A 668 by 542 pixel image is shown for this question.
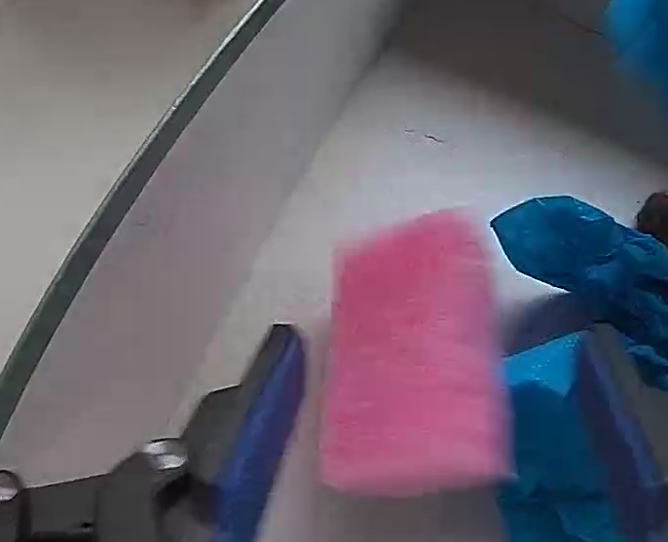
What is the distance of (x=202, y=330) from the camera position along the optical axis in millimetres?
173

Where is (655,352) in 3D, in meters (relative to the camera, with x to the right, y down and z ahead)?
(0.087, 0.025, 0.146)

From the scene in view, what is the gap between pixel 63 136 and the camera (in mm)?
851

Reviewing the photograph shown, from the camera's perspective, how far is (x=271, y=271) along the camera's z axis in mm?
194

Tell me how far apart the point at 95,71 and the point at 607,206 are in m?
0.896

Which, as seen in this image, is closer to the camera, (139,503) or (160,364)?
(139,503)

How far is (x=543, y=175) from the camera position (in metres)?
0.207

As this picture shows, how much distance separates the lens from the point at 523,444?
14.3cm

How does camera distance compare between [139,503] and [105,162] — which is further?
[105,162]

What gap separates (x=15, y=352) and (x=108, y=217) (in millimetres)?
29

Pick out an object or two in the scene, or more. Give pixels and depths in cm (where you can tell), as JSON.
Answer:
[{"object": "pink sponge", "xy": [415, 349]}, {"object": "grey box", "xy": [221, 146], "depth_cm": 12.9}]

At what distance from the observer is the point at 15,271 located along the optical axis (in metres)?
0.781

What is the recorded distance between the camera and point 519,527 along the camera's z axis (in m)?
0.154

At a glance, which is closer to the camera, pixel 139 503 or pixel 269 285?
pixel 139 503

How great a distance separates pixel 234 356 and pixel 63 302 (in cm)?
9.2

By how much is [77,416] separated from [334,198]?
0.117 m

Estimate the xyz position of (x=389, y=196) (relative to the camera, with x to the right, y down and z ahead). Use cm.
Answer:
(1.9, -2.6, 20.3)

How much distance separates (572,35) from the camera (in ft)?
0.747
